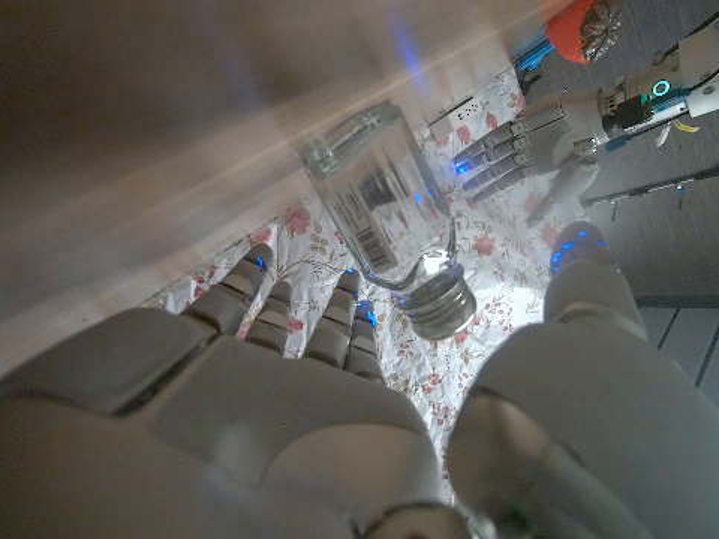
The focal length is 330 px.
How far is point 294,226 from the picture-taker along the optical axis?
74.3 centimetres

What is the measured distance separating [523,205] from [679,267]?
4.918 feet

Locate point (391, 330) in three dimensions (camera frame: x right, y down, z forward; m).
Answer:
(0.080, 0.140, 0.821)

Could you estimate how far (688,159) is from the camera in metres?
1.57

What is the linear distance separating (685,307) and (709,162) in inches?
32.14

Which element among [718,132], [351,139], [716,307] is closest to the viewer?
[351,139]

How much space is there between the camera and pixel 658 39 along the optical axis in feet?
4.81

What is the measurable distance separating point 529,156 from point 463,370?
0.59m

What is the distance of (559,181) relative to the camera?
0.46m

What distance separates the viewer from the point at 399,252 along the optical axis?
0.477 ft

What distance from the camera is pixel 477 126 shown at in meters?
1.02

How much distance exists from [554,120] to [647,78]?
0.09m

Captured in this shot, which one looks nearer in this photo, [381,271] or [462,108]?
[381,271]

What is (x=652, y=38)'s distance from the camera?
1.48 metres

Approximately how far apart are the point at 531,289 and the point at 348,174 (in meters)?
1.01

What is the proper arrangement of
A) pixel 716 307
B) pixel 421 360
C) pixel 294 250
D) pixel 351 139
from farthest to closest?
pixel 716 307 → pixel 421 360 → pixel 294 250 → pixel 351 139

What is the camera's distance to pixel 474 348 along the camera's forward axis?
0.91 metres

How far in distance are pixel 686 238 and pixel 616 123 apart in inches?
78.02

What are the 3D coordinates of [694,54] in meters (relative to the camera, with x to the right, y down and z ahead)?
(0.332, -0.197, 0.333)

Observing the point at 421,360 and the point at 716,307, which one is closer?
the point at 421,360

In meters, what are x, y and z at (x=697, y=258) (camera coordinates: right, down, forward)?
(1.804, -0.054, 1.756)

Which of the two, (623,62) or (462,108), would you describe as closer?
(462,108)

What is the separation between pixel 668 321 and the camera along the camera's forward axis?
6.192 feet
